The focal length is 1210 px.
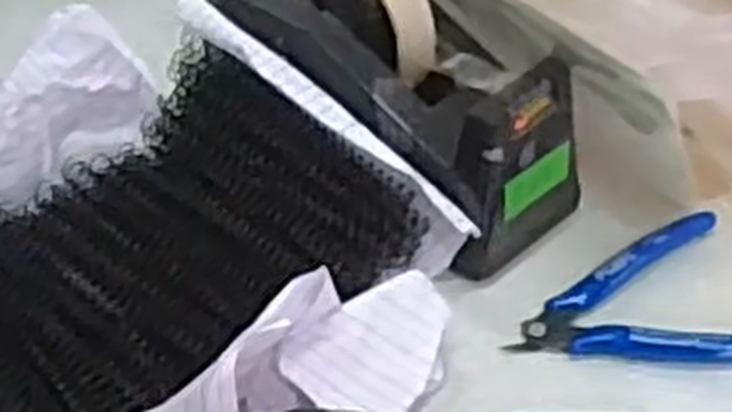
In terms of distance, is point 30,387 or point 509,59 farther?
point 509,59

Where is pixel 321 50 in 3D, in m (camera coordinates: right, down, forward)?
(-0.022, -0.074, 0.583)

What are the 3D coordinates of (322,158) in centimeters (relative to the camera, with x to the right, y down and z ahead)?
(-2.1, -2.2, 57.6)

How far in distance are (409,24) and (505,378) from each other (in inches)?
6.62

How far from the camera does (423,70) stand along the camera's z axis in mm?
576

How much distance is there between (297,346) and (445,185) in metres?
0.10

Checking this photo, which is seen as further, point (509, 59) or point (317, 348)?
point (509, 59)

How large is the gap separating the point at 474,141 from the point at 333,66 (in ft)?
0.28

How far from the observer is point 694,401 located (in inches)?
20.50

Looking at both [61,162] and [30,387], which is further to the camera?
[61,162]

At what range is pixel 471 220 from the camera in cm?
54.7

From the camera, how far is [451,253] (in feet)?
1.87

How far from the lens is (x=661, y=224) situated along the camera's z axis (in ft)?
1.92

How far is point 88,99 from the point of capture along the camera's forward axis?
621 millimetres

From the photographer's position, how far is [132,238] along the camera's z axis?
0.58m

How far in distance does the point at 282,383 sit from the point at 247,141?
14.0cm

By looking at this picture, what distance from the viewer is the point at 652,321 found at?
0.56 metres

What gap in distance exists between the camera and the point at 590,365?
538mm

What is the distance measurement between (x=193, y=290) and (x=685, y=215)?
0.24 m

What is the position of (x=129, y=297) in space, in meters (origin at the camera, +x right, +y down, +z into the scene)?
(-0.110, 0.042, 0.554)

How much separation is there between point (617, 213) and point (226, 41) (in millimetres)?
207
